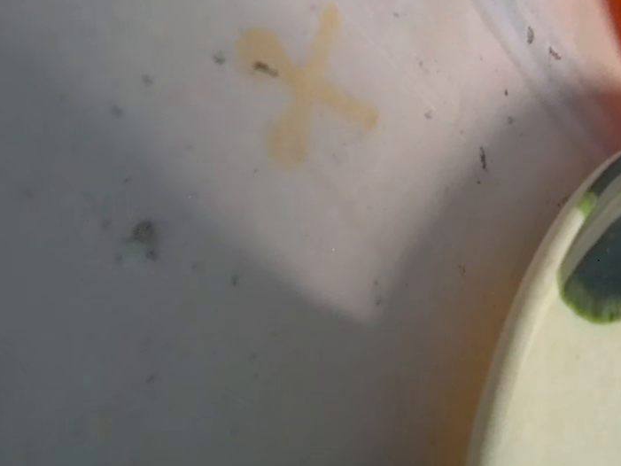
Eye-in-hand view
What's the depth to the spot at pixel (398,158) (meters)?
Approximately 0.096 metres
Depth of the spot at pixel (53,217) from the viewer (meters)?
Approximately 0.072 metres
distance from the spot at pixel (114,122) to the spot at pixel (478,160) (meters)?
Approximately 0.061 metres
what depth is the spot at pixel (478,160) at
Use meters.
Approximately 0.106 metres
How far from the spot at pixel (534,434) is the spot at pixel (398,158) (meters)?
Approximately 0.052 metres
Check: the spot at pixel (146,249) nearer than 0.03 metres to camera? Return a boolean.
False
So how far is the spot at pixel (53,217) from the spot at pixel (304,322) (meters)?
Approximately 0.033 metres
